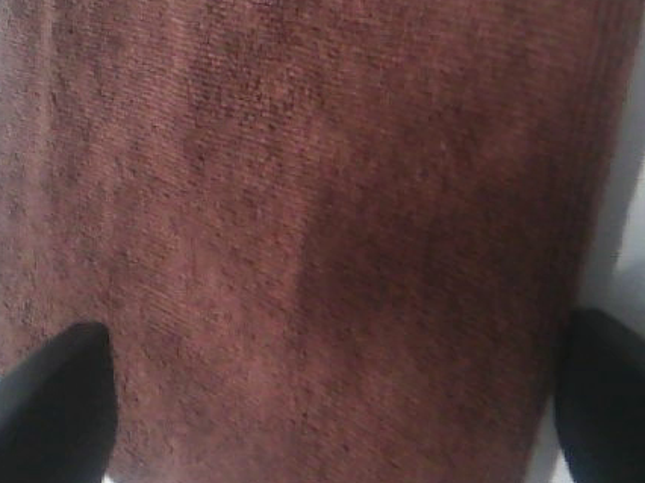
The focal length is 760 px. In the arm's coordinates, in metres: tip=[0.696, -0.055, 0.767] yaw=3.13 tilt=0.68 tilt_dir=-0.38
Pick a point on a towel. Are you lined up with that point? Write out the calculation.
Towel: pixel (303, 173)
Where the gripper would land if it went straight down: (377, 348)
Offset right in the picture ~ -0.015 m
Offset up in the picture ~ 0.030 m
Picture right, in the arm's axes = (cos(yaw), sin(yaw)) = (cos(3.13), sin(3.13)) = (-1.000, 0.012)
Picture up, in the arm's axes = (-sin(yaw), cos(yaw)) = (-0.012, -1.000)
Move = offset right * picture right + offset up * picture up = -0.015 * (-1.000, 0.012) + 0.030 * (-0.012, -1.000) = (0.015, -0.030) m
Goal = tip + move = (0.696, -0.055) + (0.015, -0.030) = (0.711, -0.085) m
Length of the move = sqrt(0.015**2 + (-0.030)**2) = 0.034 m
Lined up (within 0.02 m)? 0.034 >= 0.02, so no
